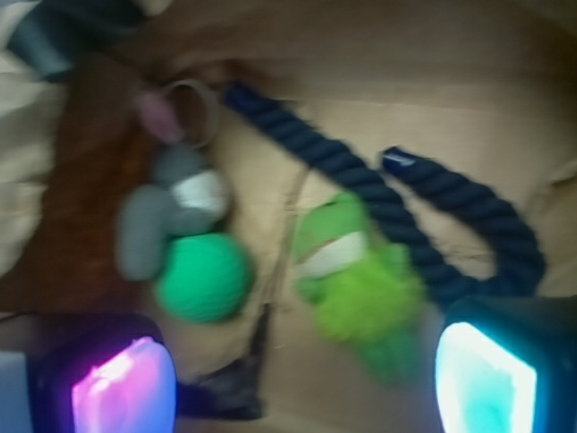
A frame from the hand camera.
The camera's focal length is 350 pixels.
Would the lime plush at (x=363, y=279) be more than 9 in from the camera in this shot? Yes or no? No
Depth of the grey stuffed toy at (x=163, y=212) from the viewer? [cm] 14.6 cm
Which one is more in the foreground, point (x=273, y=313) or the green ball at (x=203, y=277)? The green ball at (x=203, y=277)
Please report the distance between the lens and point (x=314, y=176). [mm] 172 mm
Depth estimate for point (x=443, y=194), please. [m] 0.146 m
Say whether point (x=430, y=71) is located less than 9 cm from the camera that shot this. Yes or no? No
